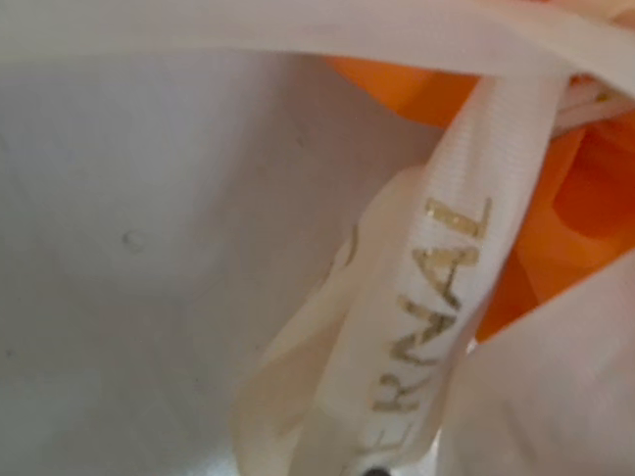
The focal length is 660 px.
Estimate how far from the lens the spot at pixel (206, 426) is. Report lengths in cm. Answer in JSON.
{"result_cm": 13.3}
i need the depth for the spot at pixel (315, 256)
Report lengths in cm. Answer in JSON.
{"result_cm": 12.8}
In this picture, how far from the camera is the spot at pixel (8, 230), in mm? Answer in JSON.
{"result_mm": 123}
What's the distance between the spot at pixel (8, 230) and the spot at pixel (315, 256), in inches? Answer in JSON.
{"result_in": 1.9}
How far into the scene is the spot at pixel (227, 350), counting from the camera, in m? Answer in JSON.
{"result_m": 0.131}
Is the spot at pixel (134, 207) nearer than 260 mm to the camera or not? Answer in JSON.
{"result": true}
